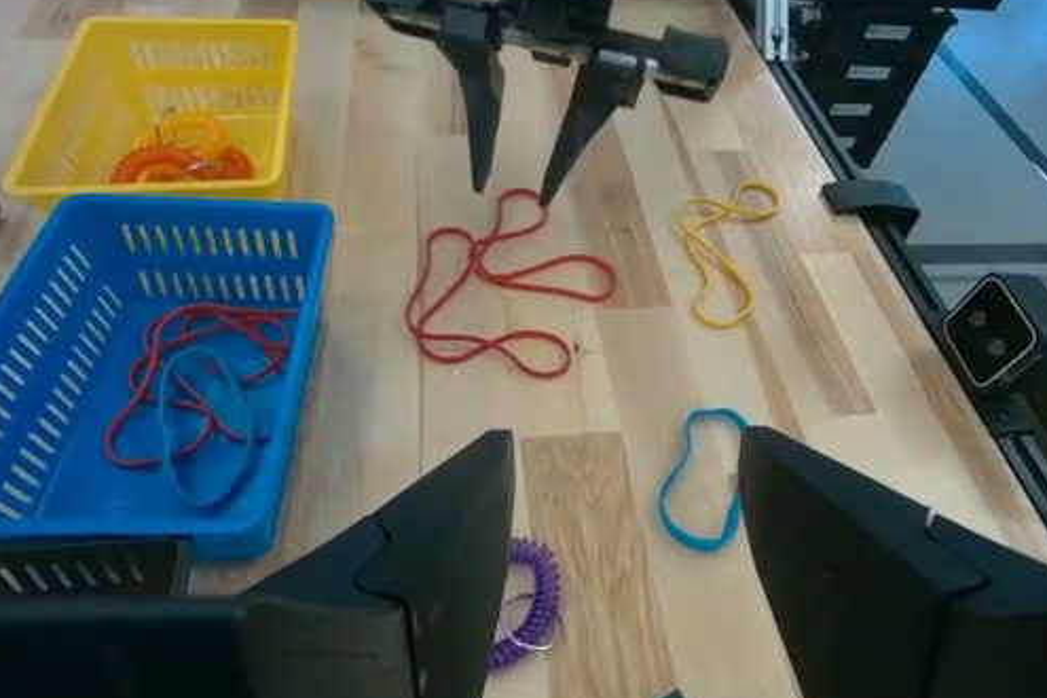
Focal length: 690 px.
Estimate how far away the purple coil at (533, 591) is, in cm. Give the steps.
Physical span ≈ 4.1 cm
Endpoints: (521, 659), (542, 545)
Span in pixels = √((542 − 521)² + (659 − 545)²) = 116 px
Depth = focal length × physical span ÷ span in pixels = 690 × 4.1 ÷ 116 = 24.4 cm
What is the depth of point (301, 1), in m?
0.53
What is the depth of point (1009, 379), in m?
0.33
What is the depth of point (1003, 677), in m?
0.05
